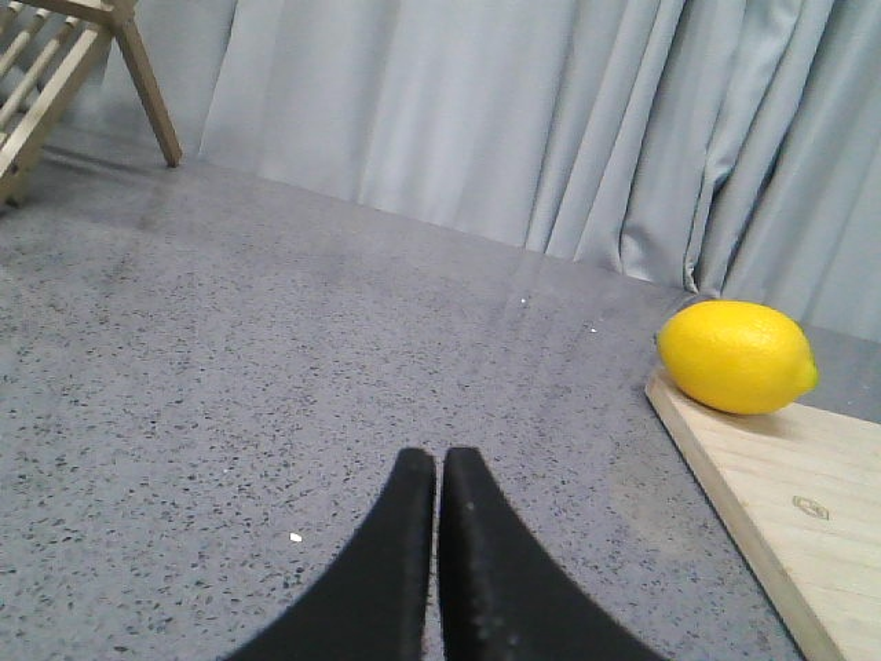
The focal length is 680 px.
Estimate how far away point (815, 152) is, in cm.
73.6
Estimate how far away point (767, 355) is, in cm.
38.2
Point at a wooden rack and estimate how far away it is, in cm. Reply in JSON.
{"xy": [69, 57], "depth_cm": 49.8}
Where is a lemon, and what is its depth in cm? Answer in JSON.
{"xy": [737, 355], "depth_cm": 38.8}
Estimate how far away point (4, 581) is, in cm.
20.0
